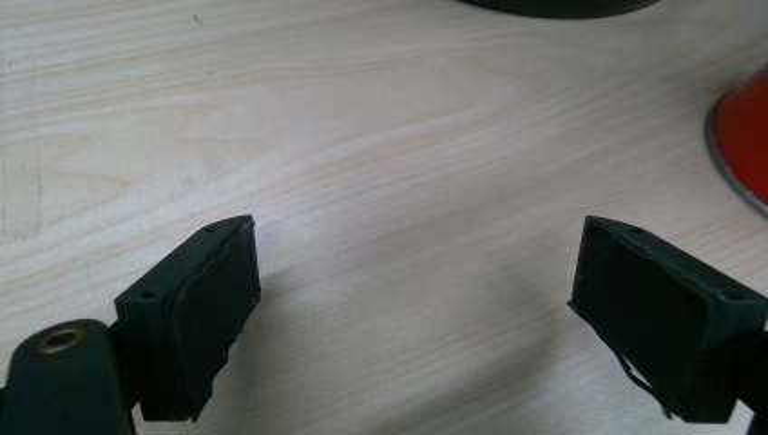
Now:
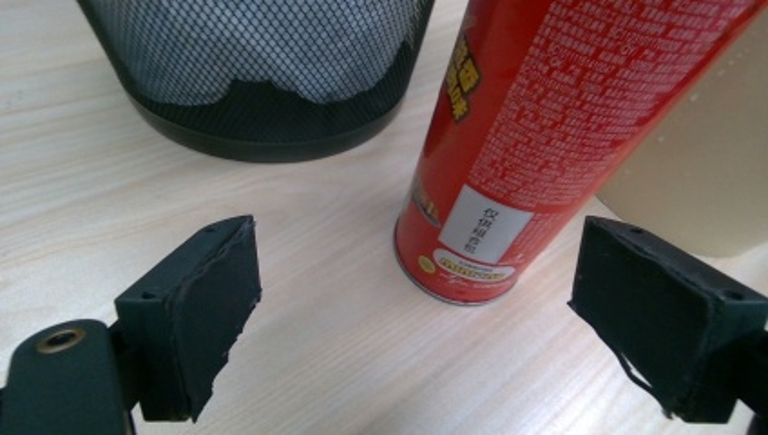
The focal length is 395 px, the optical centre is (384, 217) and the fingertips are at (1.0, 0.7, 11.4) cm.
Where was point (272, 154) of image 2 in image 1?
[522, 5]
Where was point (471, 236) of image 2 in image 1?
out of view
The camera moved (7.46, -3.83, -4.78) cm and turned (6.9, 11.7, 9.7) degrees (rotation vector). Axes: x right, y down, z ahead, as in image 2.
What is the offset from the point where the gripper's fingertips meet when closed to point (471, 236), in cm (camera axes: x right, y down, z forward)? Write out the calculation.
Same point in image 1: out of view, so can't triangulate
Depth ~ 15.0 cm
Right of the camera = (x - centre x) * depth / focal length = (471 - 384) * 15.0 / 395 = 3.3 cm
Down from the camera = (y - centre y) * depth / focal length = (236 - 217) * 15.0 / 395 = 0.7 cm
From the fingertips = (right, down, depth) - fingertips = (3.3, 0.7, 15.0) - (1.0, 0.7, 11.4) = (2.3, 0.0, 3.6) cm
Between the fingers? no
